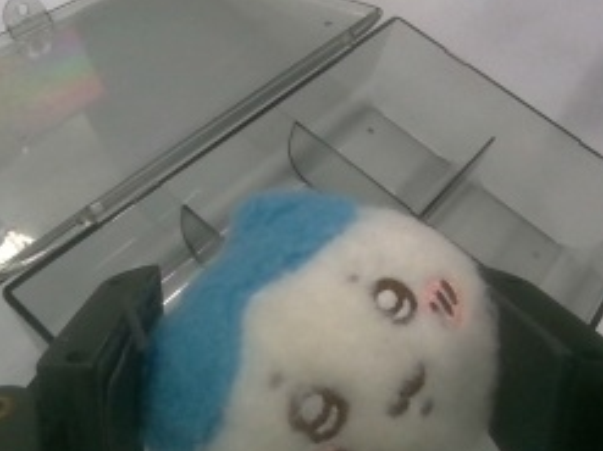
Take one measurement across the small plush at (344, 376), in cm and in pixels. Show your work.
True size ≈ 5.1 cm
Edges: (147, 376), (494, 376)
Apparent size = 494 - 147 = 347 px
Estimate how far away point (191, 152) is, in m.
0.16
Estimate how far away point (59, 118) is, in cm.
21.2
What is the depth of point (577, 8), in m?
0.33
